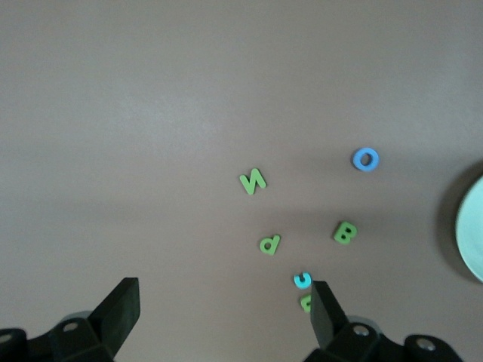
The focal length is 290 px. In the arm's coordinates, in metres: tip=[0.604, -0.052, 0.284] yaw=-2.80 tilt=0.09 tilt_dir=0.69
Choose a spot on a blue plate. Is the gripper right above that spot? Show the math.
Blue plate: at (470, 214)
Spot straight below the gripper: (252, 203)
Error right in the image ≈ 0.309 m
Error up in the image ≈ -0.017 m
Image right, in the arm's axes = (cos(yaw), sin(yaw)) = (cos(-2.80), sin(-2.80)) = (-0.942, -0.335)
Image up, in the arm's axes = (-sin(yaw), cos(yaw)) = (0.335, -0.942)
Move = error right × image right + error up × image up = 0.309 × (-0.942, -0.335) + (-0.017) × (0.335, -0.942) = (-0.297, -0.088) m
Target = tip + move = (0.604, -0.052) + (-0.297, -0.088) = (0.307, -0.140) m
Distance to move = √((-0.297)² + (-0.088)²) = 0.310 m
Lined up (within 0.02 m)? 0.310 ≥ 0.02, so no
